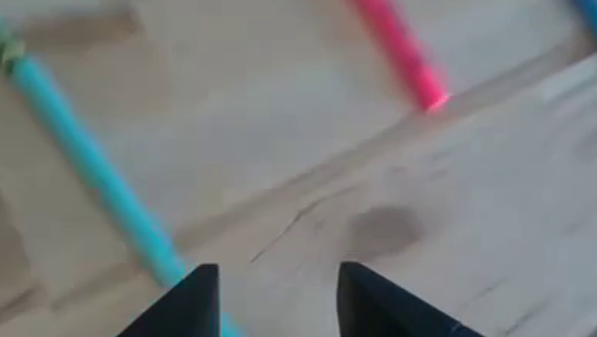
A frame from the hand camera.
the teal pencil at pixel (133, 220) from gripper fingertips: 51 millimetres
